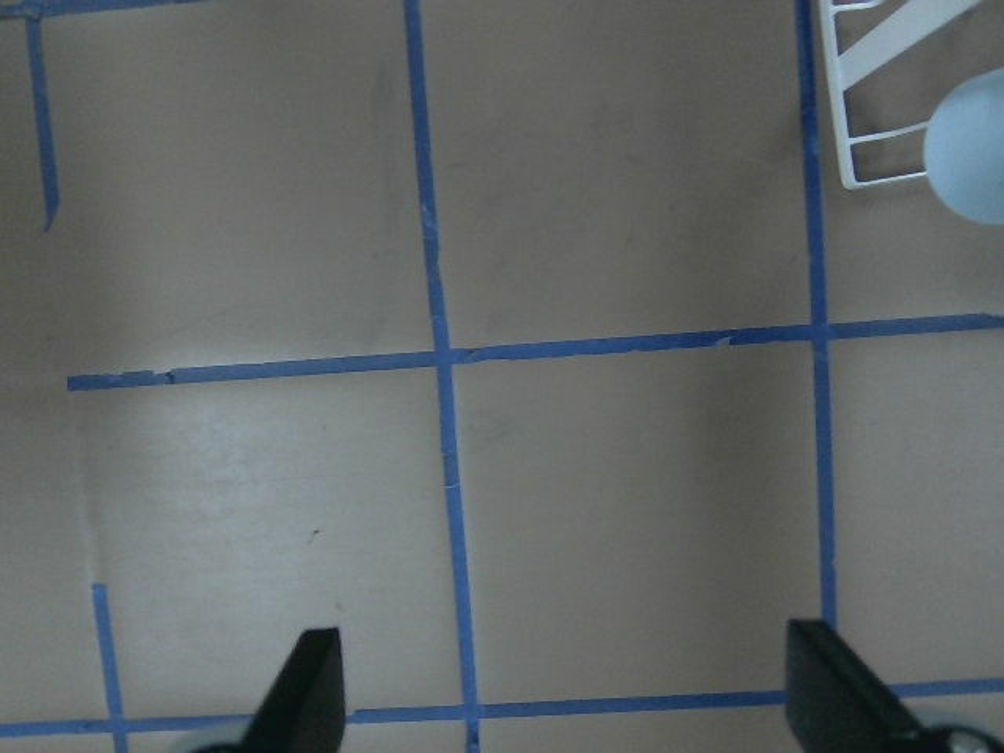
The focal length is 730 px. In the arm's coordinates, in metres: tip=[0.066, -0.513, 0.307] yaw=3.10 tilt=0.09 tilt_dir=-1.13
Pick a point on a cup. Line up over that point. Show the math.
Cup: at (967, 149)
Going straight down, the gripper lands at: (547, 451)
Offset right in the picture ≈ 0.216 m
Offset up in the picture ≈ 0.161 m
Picture right, in the arm's axes = (cos(yaw), sin(yaw)) = (cos(3.10), sin(3.10)) = (-0.999, 0.042)
Picture up, in the arm's axes = (-sin(yaw), cos(yaw)) = (-0.042, -0.999)
Move = offset right * picture right + offset up * picture up = 0.216 * (-0.999, 0.042) + 0.161 * (-0.042, -0.999) = (-0.223, -0.152) m
New position = tip + move = (0.066, -0.513) + (-0.223, -0.152) = (-0.157, -0.665) m
Length of the move = sqrt((-0.223)^2 + (-0.152)^2) = 0.270 m
Lined up before moving (within 0.02 m)? 0.270 >= 0.02, so no
